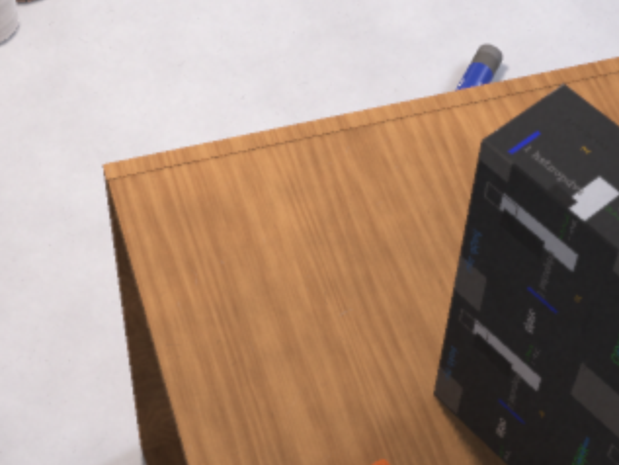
[request] Which of the spot at pixel <289, 42> or the spot at pixel <514, 327> is the shorter distance from the camera? Tell me briefly.
[reply] The spot at pixel <514, 327>, I think.
[request] closer to camera: the spot at pixel <414, 47> or the box at <596, 315>? Answer in a sentence.
[reply] It's the box at <596, 315>.
[request] For this image, determine the depth of the spot at pixel <69, 161>. Answer in a sentence.
[reply] It's 1046 mm away.
[request] Compared with the spot at pixel <163, 42>, is the spot at pixel <387, 397> closer to the camera? (yes/no)
[reply] Yes
[request] How far from the camera would you say the spot at pixel <110, 131> is? Answer in a sentence.
[reply] Its depth is about 1064 mm.
[request] Let me check the distance from the box at <596, 315> to the spot at pixel <514, 327>. Tell me briefly.
[reply] Approximately 52 mm.
[request] How long would a straight line from the spot at pixel <289, 42> to the spot at pixel <387, 397> be? Tell me briefly.
[reply] ~560 mm
